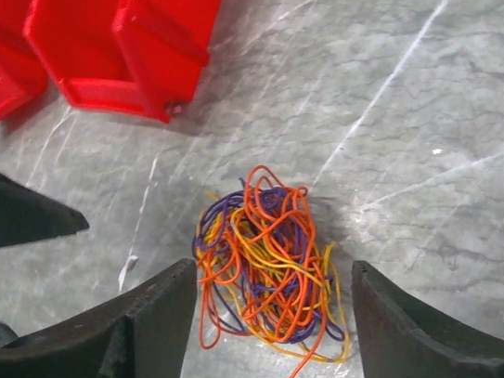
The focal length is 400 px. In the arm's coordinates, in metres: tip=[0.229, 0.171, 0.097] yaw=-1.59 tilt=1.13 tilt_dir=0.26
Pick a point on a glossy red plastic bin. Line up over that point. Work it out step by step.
Glossy red plastic bin: at (120, 44)
Going straight down, the gripper lands at: (359, 275)
Gap right in the image ≈ -0.121 m
Gap up in the image ≈ 0.140 m
Image right, in the arm's axes = (cos(yaw), sin(yaw)) = (cos(-1.59), sin(-1.59)) = (-0.019, -1.000)
Image up, in the arm's axes = (-sin(yaw), cos(yaw)) = (1.000, -0.019)
Move = gap right × image right + gap up × image up = -0.121 × (-0.019, -1.000) + 0.140 × (1.000, -0.019) = (0.142, 0.118) m
Target = tip + move = (0.229, 0.171) + (0.142, 0.118) = (0.371, 0.289) m
Length of the move = √(0.142² + 0.118²) = 0.185 m
Lined up before the move (within 0.02 m)? 0.185 ≥ 0.02, so no
